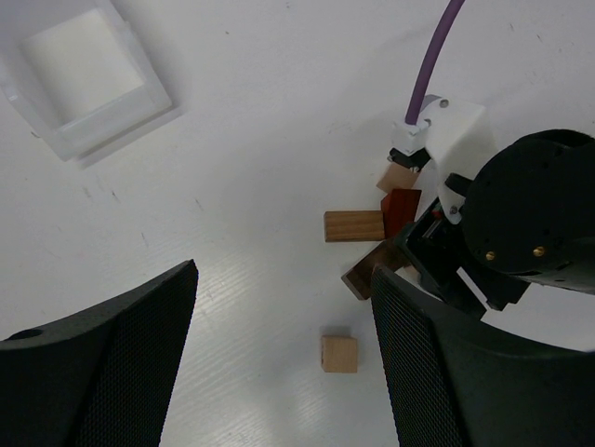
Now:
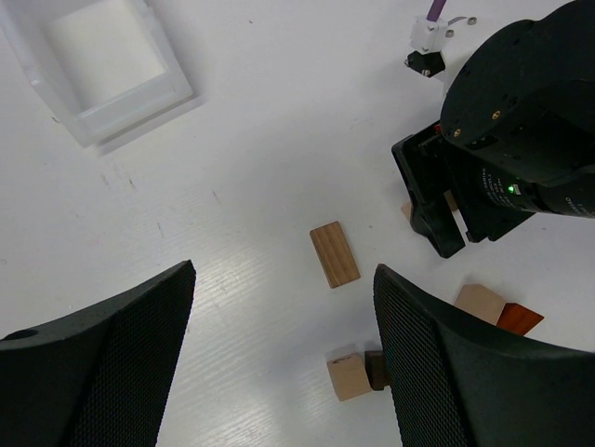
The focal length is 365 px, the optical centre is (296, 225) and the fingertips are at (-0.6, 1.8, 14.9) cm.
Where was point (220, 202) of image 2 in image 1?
[204, 210]
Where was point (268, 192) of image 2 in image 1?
[251, 199]
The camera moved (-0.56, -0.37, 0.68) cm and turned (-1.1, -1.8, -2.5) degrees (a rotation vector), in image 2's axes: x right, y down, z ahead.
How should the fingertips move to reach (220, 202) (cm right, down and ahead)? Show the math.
Same point in image 1: (204, 210)
Lens distortion: small
With the camera's turn undone = (204, 210) rotated by (1.1, 1.8, 2.5) degrees = (217, 199)
Parallax in x = 217 - 220 = -3 px, too small to triangulate
Depth: about 37.2 cm
Right of the camera = (x - centre x) * depth / focal length = (220 - 296) * 37.2 / 365 = -7.7 cm
Down from the camera = (y - centre y) * depth / focal length = (202 - 225) * 37.2 / 365 = -2.3 cm
From the fingertips = (right, down, depth) - fingertips = (-7.7, -2.3, 37.2) - (-0.6, 1.8, 14.9) = (-7.1, -4.1, 22.3) cm
Between the fingers? no
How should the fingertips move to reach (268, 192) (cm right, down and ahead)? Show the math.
Same point in image 1: (251, 199)
Lens distortion: small
With the camera's turn undone = (251, 199) rotated by (1.1, 1.8, 2.5) degrees = (264, 190)
Parallax in x = 264 - 268 = -4 px, too small to triangulate
Depth: about 37.6 cm
Right of the camera = (x - centre x) * depth / focal length = (268 - 296) * 37.6 / 365 = -2.9 cm
Down from the camera = (y - centre y) * depth / focal length = (192 - 225) * 37.6 / 365 = -3.4 cm
From the fingertips = (right, down, depth) - fingertips = (-2.9, -3.4, 37.6) - (-0.6, 1.8, 14.9) = (-2.3, -5.2, 22.7) cm
Between the fingers? no
